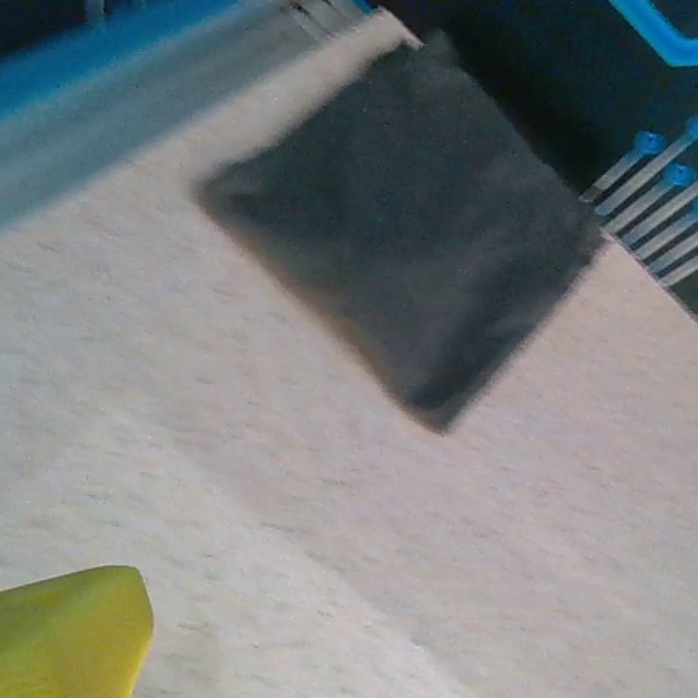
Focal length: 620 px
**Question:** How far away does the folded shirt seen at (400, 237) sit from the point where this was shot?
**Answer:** Roughly 40.8cm.

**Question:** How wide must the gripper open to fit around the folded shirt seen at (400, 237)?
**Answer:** Roughly 21.7cm.

